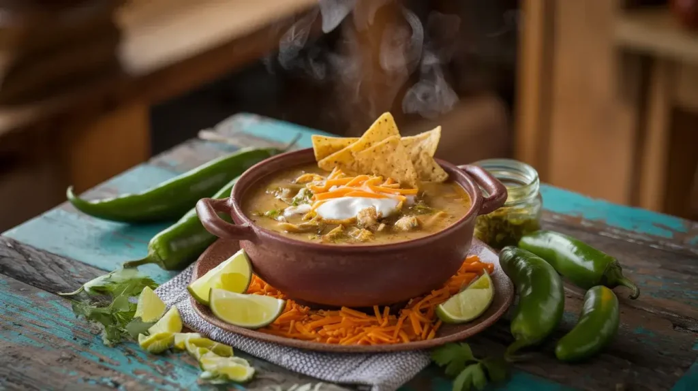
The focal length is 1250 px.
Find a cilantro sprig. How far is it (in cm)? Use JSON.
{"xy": [112, 304], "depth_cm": 82.1}
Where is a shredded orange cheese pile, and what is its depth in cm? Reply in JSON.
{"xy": [367, 323], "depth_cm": 80.2}
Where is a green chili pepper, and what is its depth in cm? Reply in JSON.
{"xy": [173, 191], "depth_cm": 98.1}
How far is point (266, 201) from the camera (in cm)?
86.0
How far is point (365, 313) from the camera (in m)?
0.814
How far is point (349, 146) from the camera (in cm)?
88.6
